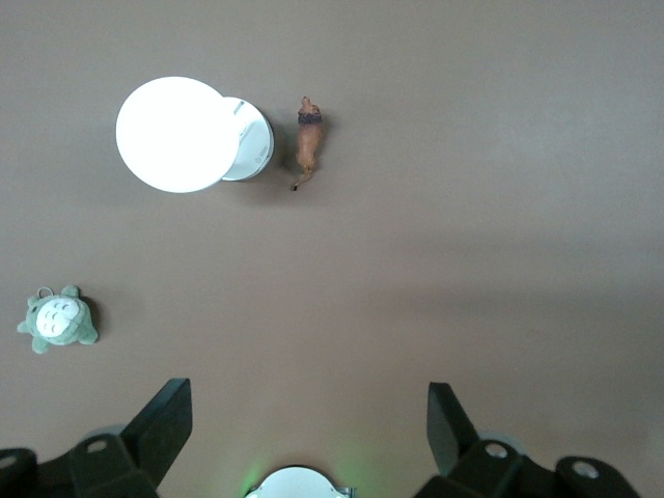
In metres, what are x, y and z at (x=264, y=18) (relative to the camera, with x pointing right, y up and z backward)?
(-0.104, 0.343, -0.581)

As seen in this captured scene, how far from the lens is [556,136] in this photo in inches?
24.15

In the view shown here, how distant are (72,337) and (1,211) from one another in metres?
0.23

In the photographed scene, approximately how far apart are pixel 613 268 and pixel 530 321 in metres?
0.16

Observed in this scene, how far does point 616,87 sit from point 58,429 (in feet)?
3.51

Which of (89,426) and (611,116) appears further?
(89,426)

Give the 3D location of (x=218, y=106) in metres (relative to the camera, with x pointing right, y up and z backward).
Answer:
(-0.118, 0.148, -0.403)

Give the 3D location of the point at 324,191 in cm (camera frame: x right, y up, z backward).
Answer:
(-1.7, 9.7, -62.7)

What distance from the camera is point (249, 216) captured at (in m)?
0.63

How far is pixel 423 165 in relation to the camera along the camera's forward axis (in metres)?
0.62

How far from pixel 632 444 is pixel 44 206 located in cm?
107.0

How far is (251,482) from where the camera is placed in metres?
0.72

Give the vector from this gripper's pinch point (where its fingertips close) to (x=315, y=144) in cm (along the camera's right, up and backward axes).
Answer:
(-1.7, 21.6, -40.3)

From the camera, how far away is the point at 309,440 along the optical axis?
70.3 cm

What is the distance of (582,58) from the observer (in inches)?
23.36

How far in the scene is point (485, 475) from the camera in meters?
0.10

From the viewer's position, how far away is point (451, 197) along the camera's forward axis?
0.63 m

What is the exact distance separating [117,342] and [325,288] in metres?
0.36

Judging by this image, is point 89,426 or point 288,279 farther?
point 89,426

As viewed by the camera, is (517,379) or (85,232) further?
(517,379)

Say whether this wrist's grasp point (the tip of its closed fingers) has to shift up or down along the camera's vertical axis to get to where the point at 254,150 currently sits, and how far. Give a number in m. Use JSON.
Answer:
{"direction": "up", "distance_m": 0.210}

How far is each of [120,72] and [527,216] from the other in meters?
0.66

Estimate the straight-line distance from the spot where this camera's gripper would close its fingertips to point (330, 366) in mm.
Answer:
530

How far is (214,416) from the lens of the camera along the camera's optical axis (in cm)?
69.5

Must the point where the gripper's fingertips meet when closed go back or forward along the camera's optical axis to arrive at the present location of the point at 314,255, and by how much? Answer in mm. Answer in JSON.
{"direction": "forward", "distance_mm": 480}
